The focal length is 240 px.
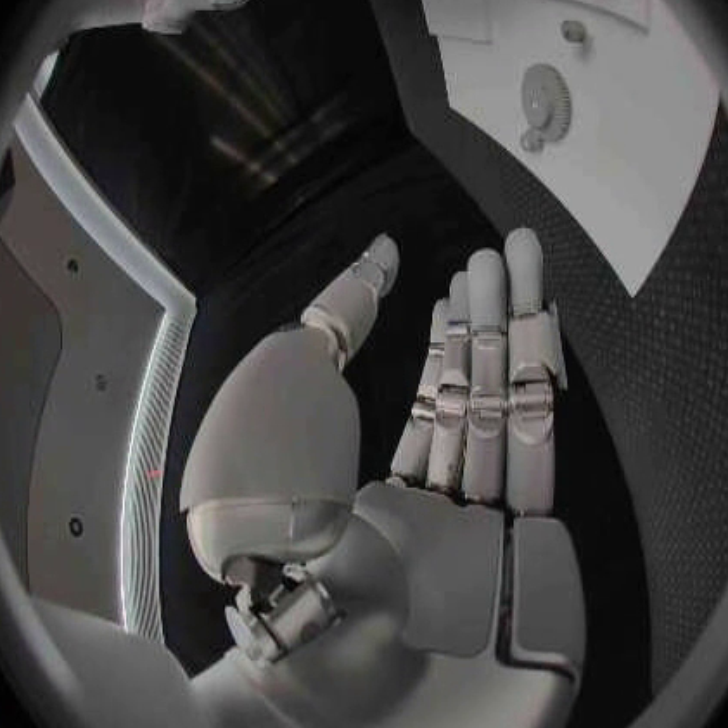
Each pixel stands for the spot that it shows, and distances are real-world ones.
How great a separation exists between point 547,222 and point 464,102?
0.207 meters

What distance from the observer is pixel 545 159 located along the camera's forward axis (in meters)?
0.161

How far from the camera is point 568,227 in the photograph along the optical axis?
17.3cm

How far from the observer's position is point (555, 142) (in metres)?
0.134

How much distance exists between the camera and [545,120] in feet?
0.393

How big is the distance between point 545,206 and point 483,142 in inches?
5.67

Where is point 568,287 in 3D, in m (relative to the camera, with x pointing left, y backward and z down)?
(-0.243, -0.212, -0.071)

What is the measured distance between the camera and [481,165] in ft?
0.998

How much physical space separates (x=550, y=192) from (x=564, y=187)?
0.025 m

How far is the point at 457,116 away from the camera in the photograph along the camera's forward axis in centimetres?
30.1

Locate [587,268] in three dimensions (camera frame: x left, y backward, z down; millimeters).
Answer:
(-228, -168, -76)

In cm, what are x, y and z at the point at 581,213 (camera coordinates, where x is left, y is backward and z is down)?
(-20.3, -14.5, -11.2)

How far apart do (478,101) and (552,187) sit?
15.7cm

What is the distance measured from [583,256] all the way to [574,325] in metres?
0.086

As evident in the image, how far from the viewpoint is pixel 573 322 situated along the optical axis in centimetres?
22.5

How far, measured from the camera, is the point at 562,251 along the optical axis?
0.650ft

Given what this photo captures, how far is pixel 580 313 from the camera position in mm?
206
